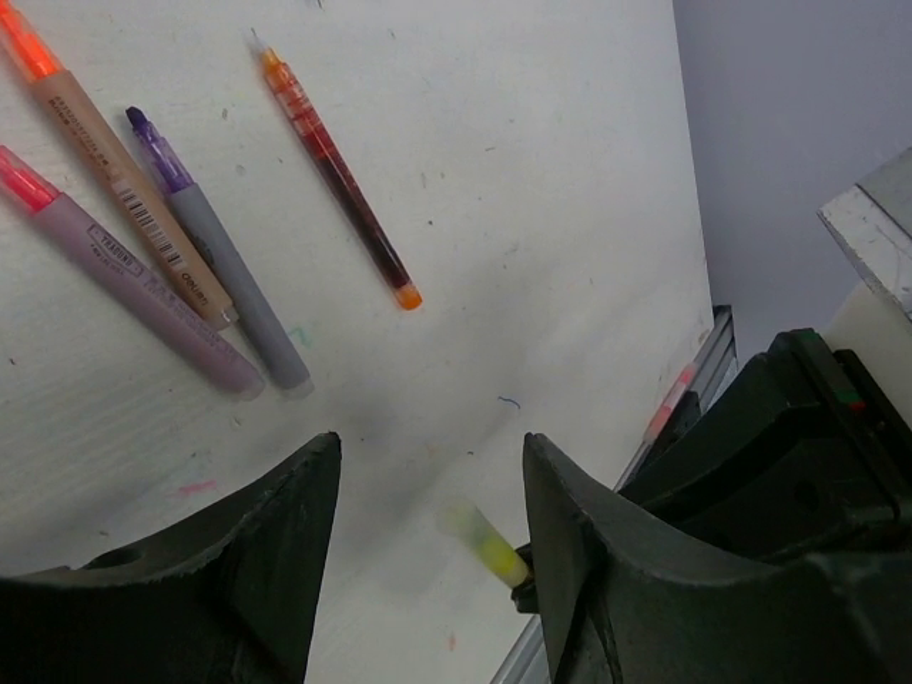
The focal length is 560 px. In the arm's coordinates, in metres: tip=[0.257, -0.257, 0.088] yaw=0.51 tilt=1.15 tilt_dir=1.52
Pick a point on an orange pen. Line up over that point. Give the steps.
Orange pen: pixel (54, 89)
Going straight down, the gripper lands at: (266, 419)
Gap right in the picture ≈ -0.069 m
Gap up in the picture ≈ 0.091 m
Picture right, in the arm's axes = (cos(yaw), sin(yaw)) = (cos(0.51), sin(0.51)) = (0.873, 0.488)
Picture up, in the arm's axes = (-sin(yaw), cos(yaw)) = (-0.488, 0.873)
Move = gap right × picture right + gap up × picture up = -0.069 × (0.873, 0.488) + 0.091 × (-0.488, 0.873) = (-0.105, 0.046) m
Goal = tip + move = (0.257, -0.257) + (-0.105, 0.046) = (0.152, -0.211) m
Distance to move = √((-0.105)² + 0.046²) = 0.115 m
Lined up before the move (within 0.02 m)? 0.115 ≥ 0.02, so no
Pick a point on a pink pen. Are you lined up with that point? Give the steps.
Pink pen: pixel (61, 220)
Going straight down, the gripper lands at: (266, 419)
Gap right in the picture ≈ -0.068 m
Gap up in the picture ≈ 0.057 m
Picture right, in the arm's axes = (cos(yaw), sin(yaw)) = (cos(0.51), sin(0.51)) = (0.873, 0.488)
Picture up, in the arm's axes = (-sin(yaw), cos(yaw)) = (-0.488, 0.873)
Move = gap right × picture right + gap up × picture up = -0.068 × (0.873, 0.488) + 0.057 × (-0.488, 0.873) = (-0.087, 0.017) m
Goal = tip + move = (0.257, -0.257) + (-0.087, 0.017) = (0.170, -0.240) m
Distance to move = √((-0.087)² + 0.017²) = 0.089 m
Lined up (within 0.02 m)? 0.089 ≥ 0.02, so no
